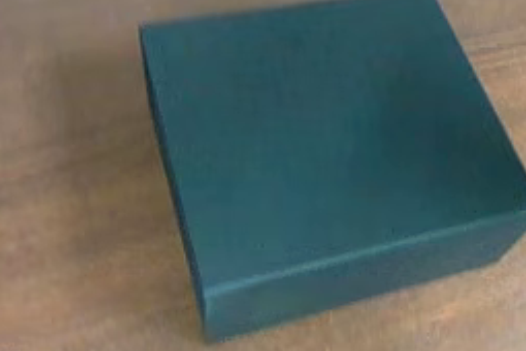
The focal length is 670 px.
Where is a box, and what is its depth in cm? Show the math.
Position in the image: (351, 184)
Opposite edges: (170, 185), (490, 105)
Size in the image = √((490 − 170)² + (185 − 105)²) = 330 px
Real size ≈ 20.4 cm
Distance = focal length × real size ÷ size in the image = 670 × 20.4 ÷ 330 = 41.4 cm
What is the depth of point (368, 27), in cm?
44.2
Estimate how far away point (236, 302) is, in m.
0.347
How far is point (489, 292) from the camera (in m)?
0.454
